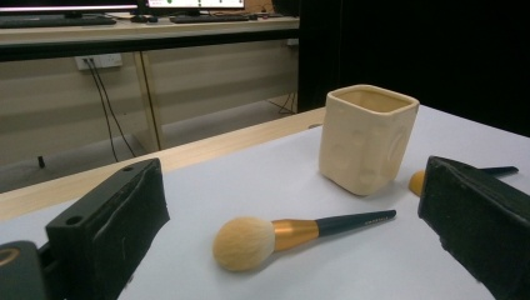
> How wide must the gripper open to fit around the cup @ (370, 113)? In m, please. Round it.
0.10 metres
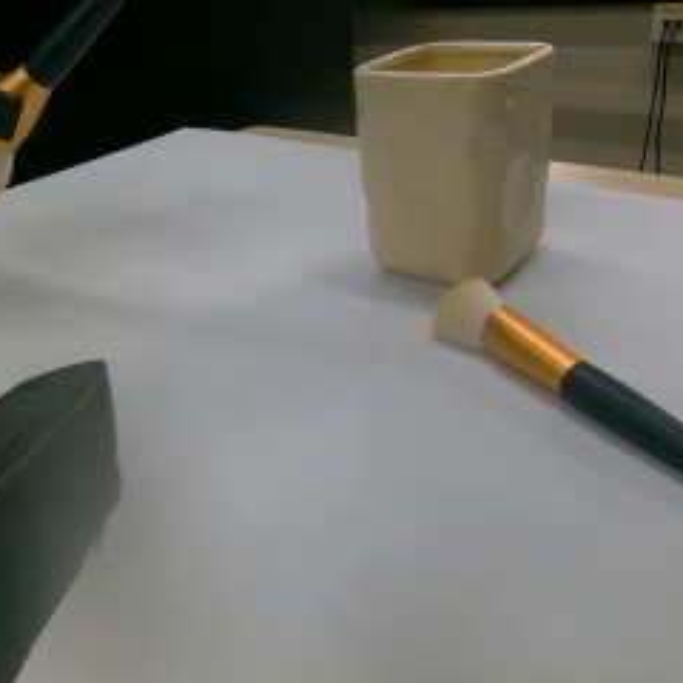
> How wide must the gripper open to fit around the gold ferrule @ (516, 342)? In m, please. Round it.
0.02 metres
